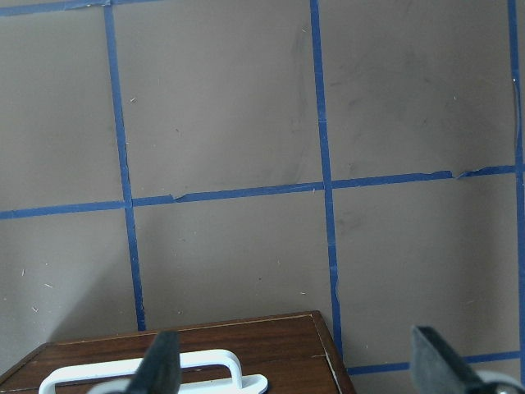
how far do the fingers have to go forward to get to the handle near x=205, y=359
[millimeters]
Around 150 mm to go.

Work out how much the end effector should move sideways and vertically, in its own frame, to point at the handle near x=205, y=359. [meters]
Move the gripper 0.062 m left and 0.093 m down.

